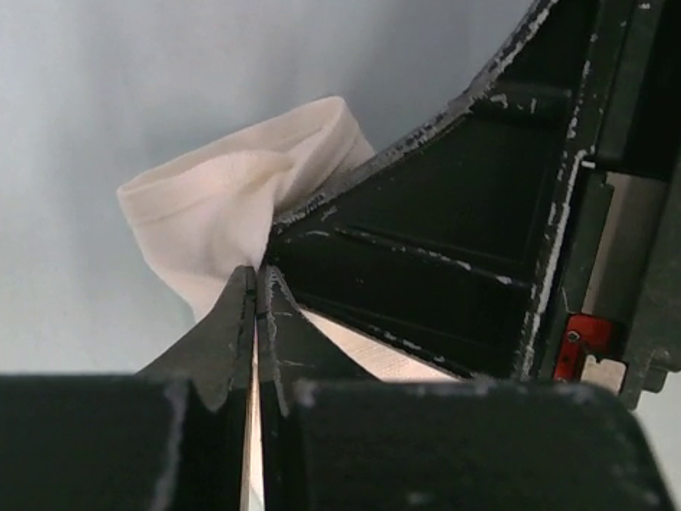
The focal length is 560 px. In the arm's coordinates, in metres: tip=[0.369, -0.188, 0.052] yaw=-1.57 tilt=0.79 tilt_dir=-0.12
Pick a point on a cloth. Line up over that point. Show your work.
Cloth: at (197, 212)
Spot straight below the gripper: (245, 258)
Offset right in the image ≈ -0.015 m
Offset up in the image ≈ 0.017 m
Image right, in the arm's axes = (cos(yaw), sin(yaw)) = (cos(-1.57), sin(-1.57)) = (0.001, -1.000)
Image up, in the arm's axes = (-sin(yaw), cos(yaw)) = (1.000, 0.001)
Move = offset right * image right + offset up * image up = -0.015 * (0.001, -1.000) + 0.017 * (1.000, 0.001) = (0.017, 0.015) m
Target = tip + move = (0.369, -0.188) + (0.017, 0.015) = (0.386, -0.173) m
Distance to move = sqrt(0.017^2 + 0.015^2) = 0.023 m
Lined up to begin with (within 0.02 m)? 0.023 >= 0.02, so no
